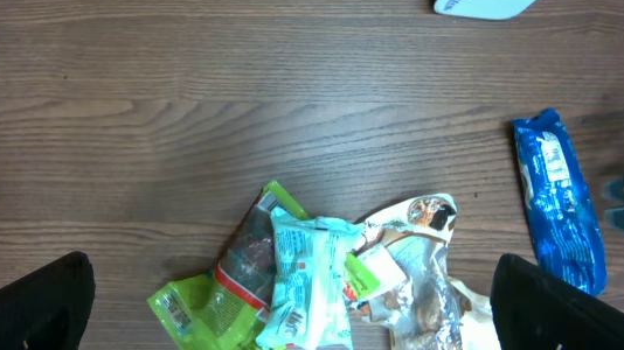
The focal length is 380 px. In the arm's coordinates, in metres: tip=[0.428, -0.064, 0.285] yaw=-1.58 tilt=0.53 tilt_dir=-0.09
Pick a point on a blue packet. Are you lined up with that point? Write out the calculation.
Blue packet: pixel (562, 221)
Where the gripper would land: (274, 195)
Gap right in the image ≈ 0.276 m
Gap up in the image ≈ -0.022 m
Image right, in the arm's axes = (cos(yaw), sin(yaw)) = (cos(-1.58), sin(-1.58)) = (-0.009, -1.000)
Image up, in the arm's axes = (-sin(yaw), cos(yaw)) = (1.000, -0.009)
Move = gap right * image right + gap up * image up = 0.276 * (-0.009, -1.000) + (-0.022) * (1.000, -0.009) = (-0.024, -0.276) m
Target = tip + move = (0.428, -0.064) + (-0.024, -0.276) = (0.404, -0.340) m
Distance to move = sqrt((-0.024)^2 + (-0.276)^2) = 0.277 m
Lined up (within 0.02 m)? 0.277 >= 0.02, so no
